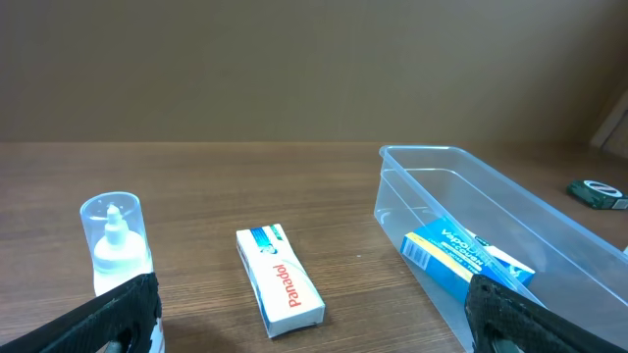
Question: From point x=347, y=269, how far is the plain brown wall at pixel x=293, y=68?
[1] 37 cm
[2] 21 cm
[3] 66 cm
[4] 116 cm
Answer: 1

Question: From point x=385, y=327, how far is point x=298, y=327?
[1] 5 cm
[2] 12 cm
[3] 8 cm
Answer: 3

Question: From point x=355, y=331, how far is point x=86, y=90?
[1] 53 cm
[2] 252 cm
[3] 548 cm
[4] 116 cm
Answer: 1

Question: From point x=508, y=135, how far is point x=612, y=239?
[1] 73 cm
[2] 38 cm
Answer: 2

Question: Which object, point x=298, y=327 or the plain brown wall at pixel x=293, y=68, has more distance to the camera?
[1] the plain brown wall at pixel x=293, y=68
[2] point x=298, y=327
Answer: 1

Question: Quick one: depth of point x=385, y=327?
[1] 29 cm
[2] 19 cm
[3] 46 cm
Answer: 1

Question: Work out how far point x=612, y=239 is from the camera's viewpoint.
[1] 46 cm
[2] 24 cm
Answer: 1

